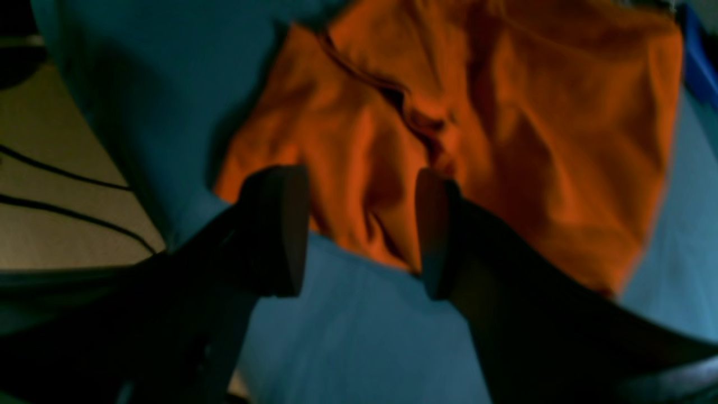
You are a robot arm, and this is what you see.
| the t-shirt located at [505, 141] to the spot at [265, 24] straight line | 20.6 centimeters |
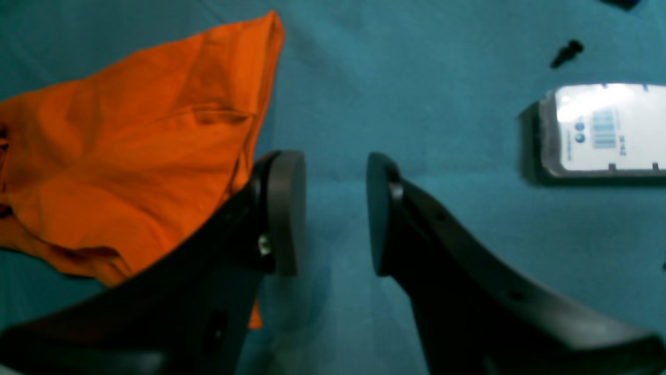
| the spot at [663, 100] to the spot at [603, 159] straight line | 4.2 centimeters |
